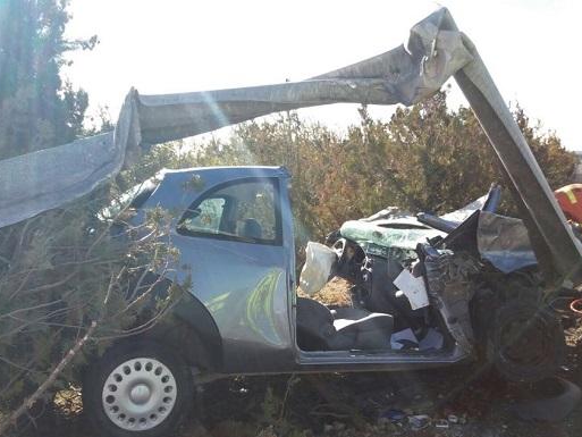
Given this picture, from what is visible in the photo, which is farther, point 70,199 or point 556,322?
point 556,322

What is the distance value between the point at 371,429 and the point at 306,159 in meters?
7.70

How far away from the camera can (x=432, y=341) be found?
5.00 m

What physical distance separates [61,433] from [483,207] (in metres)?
4.02

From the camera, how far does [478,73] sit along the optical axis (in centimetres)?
436

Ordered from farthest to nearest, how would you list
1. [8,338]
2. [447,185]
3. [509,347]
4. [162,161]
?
[447,185] > [509,347] > [162,161] > [8,338]

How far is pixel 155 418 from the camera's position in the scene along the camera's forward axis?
3.86 m

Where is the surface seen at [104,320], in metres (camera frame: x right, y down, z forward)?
(-0.97, 0.53, 3.00)

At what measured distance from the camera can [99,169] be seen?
3.33 meters

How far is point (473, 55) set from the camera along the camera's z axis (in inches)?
168

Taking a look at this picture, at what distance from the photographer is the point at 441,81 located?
409 centimetres

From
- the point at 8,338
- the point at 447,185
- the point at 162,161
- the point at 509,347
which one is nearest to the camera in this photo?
the point at 8,338

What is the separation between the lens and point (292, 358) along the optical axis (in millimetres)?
4217

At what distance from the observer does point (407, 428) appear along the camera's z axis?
4.31 m

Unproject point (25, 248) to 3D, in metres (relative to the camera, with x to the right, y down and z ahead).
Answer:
(-1.37, 0.15, 2.98)

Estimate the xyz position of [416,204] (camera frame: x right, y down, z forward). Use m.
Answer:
(2.08, -0.23, 9.70)

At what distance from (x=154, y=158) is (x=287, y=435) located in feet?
6.95

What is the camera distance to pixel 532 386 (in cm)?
479

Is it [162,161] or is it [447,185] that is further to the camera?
[447,185]

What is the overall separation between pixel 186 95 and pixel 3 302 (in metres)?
1.66

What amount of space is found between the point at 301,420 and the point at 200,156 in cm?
678

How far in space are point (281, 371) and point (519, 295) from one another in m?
2.00

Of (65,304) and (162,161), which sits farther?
(162,161)
